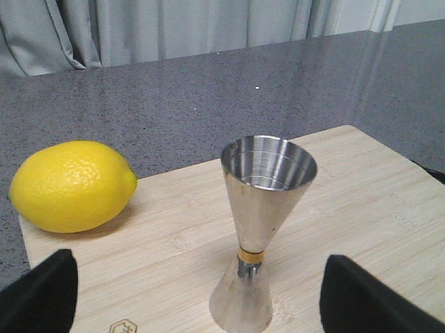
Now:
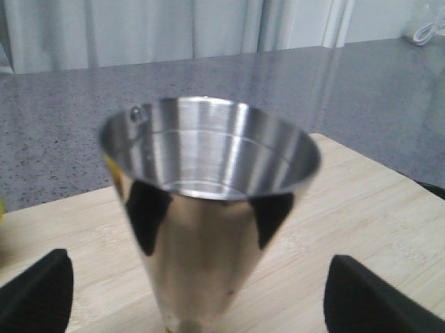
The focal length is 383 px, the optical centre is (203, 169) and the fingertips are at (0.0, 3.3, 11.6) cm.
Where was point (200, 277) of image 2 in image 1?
[260, 219]
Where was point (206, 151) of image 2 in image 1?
[265, 161]
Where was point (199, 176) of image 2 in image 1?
[261, 173]
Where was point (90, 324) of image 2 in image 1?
[187, 251]
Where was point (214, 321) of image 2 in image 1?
[265, 243]
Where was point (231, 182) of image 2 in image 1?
[276, 177]
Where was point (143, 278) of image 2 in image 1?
[216, 227]
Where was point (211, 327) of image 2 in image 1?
[263, 247]
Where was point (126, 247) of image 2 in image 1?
[204, 208]
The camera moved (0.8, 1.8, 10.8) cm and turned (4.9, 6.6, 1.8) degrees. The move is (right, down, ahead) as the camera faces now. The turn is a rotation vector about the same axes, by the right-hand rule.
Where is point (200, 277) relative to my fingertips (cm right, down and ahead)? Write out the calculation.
Match in image 1: (260, 219)
Lens distortion: small
Corrected for the turn = (260, 219) rotated by (-4.9, -6.6, -1.8) degrees = (218, 251)
Disparity in y = 251 - 277 = -26 px
Pixels from centre = 251 - 169 = 82 px
Depth = (focal length * move down - pixels from centre * move ahead) / disparity = (383 * 1.8 - 82 * 10.8) / (-26) = (689.4 - 885.6) / (-26) = -196.2 / (-26) = 7.5 cm
Right of the camera = (x - centre x) * depth / focal length = (200 - 203) * 7.5 / 383 = -0.1 cm
Down from the camera = (y - centre y) * depth / focal length = (277 - 169) * 7.5 / 383 = 2.1 cm
From the fingertips = (right, down, depth) - fingertips = (-0.1, 2.1, 7.5) - (0.0, 3.3, 11.6) = (-0.1, -1.2, -4.1) cm
Between the fingers? no
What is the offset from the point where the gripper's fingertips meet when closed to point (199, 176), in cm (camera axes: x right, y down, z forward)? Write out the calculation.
Match in image 1: (261, 173)
Lens distortion: small, but the shift is too small to rely on once the turn is undone
Depth: about 9.8 cm
Right of the camera = (x - centre x) * depth / focal length = (199 - 203) * 9.8 / 383 = -0.1 cm
Down from the camera = (y - centre y) * depth / focal length = (176 - 169) * 9.8 / 383 = 0.2 cm
From the fingertips = (right, down, depth) - fingertips = (-0.1, 0.2, 9.8) - (0.0, 3.3, 11.6) = (-0.1, -3.1, -1.8) cm
Between the fingers? no
